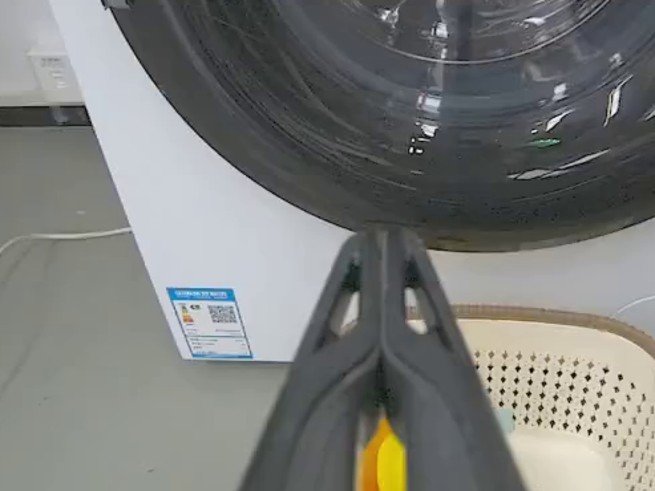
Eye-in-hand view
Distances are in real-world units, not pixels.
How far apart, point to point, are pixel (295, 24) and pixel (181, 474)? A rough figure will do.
Straight-line distance, pixel (295, 24) to pixel (181, 474): 45 cm.
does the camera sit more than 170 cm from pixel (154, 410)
No.
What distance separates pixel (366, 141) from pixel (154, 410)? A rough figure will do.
Pixel (366, 141) and pixel (154, 410) sit about 42 cm from each other.
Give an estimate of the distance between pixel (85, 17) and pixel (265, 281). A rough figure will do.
The actual distance between pixel (85, 17) and pixel (265, 281) is close to 28 cm.
